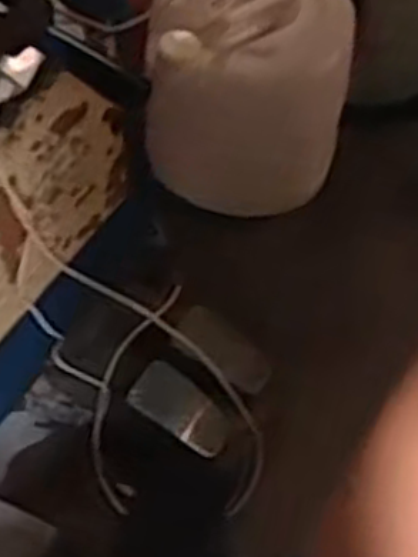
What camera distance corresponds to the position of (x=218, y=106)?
1496 millimetres

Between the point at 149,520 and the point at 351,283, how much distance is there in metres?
0.53

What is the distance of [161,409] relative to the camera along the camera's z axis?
1374 millimetres

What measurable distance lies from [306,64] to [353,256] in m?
0.39

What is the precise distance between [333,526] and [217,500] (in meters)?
0.32

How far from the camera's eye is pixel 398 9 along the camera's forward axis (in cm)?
182.3

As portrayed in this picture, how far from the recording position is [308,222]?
5.493ft

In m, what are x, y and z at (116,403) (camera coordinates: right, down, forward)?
(-0.122, 0.164, 1.386)

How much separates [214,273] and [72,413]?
0.32 metres

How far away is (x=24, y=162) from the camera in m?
1.10

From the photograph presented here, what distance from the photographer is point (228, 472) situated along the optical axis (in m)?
1.41

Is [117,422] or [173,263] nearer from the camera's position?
[117,422]

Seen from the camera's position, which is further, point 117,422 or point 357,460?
point 357,460

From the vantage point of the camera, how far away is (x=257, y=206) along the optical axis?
166.0cm

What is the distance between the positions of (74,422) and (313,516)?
0.43 metres

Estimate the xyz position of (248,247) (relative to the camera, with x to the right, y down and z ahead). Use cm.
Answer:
(6.4, -5.0, 166.4)

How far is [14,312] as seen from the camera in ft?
4.04

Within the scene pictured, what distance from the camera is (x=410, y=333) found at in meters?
1.72

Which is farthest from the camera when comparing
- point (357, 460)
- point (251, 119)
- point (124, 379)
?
point (357, 460)

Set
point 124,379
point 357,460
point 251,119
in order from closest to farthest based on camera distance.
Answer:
point 124,379, point 251,119, point 357,460

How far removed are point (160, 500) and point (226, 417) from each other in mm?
142

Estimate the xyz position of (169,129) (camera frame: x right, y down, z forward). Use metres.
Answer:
(-0.059, -0.220, 1.527)
